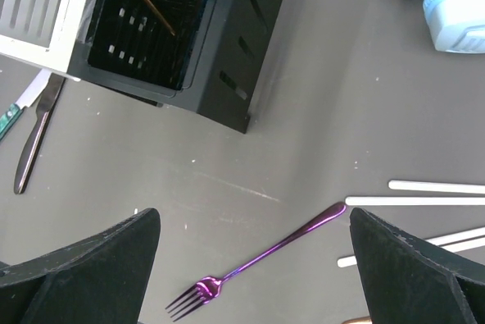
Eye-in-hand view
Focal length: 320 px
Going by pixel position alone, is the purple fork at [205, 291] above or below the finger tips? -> Below.
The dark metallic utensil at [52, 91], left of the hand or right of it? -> Left.
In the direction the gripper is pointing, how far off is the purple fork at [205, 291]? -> 4.2 centimetres.
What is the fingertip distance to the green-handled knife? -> 37.7 centimetres.
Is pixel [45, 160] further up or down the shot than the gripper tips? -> Up.
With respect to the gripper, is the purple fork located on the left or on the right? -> Left.
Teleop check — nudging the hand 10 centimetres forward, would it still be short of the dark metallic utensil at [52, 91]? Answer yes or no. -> Yes.
